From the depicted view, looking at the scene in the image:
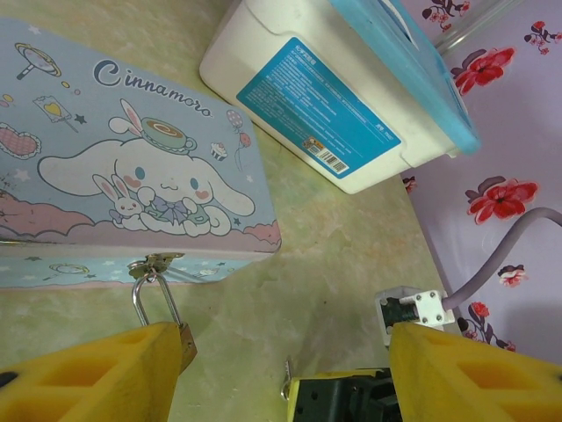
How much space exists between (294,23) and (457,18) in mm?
584

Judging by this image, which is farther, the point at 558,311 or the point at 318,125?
the point at 558,311

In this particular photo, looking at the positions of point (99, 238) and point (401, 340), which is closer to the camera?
point (401, 340)

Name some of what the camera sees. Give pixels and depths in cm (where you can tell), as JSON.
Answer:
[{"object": "brass padlock", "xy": [185, 341]}, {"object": "Cinnamoroll tin", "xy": [133, 158], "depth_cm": 19.5}]

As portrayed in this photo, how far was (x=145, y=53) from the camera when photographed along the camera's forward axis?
1.155 ft

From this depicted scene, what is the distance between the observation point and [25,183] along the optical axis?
0.150m

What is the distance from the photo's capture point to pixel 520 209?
61.8 centimetres

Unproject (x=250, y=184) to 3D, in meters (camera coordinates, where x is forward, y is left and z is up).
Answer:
(0.256, 0.022, 0.020)

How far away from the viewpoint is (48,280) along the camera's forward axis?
0.190 m

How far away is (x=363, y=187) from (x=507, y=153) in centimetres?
35.4

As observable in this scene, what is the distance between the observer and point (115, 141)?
0.629ft

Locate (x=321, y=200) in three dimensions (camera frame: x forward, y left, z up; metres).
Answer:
(0.462, -0.054, 0.013)

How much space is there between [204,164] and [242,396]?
17.4 centimetres

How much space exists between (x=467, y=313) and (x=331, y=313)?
16.34 inches

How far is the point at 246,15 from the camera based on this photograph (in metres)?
0.328

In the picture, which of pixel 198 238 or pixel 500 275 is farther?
pixel 500 275

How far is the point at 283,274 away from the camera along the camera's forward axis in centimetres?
34.7

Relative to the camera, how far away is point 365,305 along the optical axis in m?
0.422
